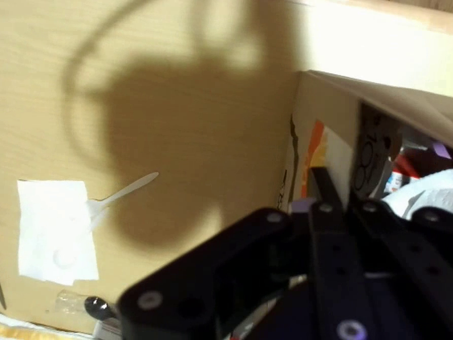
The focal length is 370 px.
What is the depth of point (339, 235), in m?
0.106
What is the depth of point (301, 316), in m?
0.084
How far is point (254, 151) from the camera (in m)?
0.522
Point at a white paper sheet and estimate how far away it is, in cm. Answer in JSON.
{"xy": [55, 217], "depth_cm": 56.7}
